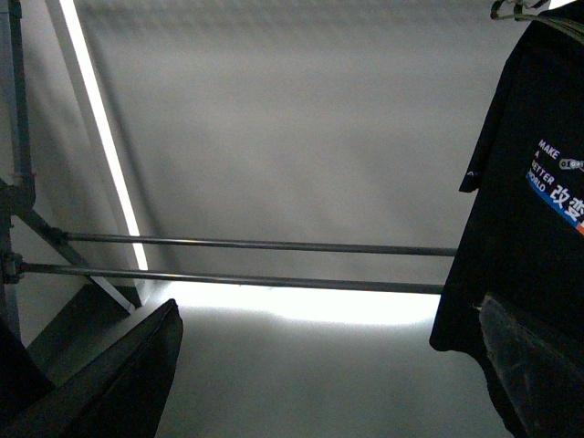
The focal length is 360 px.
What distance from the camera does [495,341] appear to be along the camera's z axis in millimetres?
94

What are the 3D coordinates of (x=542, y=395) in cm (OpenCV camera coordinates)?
(5.4, 3.7, 7.7)

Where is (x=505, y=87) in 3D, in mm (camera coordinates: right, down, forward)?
(369, -236, 623)

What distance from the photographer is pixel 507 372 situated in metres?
0.09

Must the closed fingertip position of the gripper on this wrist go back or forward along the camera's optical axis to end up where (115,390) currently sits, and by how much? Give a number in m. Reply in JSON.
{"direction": "back", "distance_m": 0.031}

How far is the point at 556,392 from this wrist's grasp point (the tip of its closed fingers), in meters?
0.06

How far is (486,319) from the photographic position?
0.323ft

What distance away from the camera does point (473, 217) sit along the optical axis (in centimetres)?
68.1

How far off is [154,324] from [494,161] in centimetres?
69.4

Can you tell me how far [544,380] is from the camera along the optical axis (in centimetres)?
7.7

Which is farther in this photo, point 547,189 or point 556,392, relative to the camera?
point 547,189

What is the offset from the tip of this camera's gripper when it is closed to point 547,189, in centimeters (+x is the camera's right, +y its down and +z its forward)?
(39.8, -7.7, 47.1)

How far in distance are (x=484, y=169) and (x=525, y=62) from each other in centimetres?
18.6

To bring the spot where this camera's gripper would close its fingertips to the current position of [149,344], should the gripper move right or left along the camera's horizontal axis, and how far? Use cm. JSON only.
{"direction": "left", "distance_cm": 4.0}

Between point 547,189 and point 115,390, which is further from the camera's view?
point 547,189

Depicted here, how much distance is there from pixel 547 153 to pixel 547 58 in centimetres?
14.4

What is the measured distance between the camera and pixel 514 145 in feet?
2.00

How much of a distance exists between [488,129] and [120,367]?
746 millimetres

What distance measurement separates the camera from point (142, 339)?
8.0 cm

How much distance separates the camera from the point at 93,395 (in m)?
0.07

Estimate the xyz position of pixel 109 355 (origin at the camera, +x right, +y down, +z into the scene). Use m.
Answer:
(-0.039, 0.028, 0.076)

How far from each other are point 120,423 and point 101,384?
0.01m

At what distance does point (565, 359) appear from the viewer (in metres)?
0.07

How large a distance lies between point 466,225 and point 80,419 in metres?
0.74
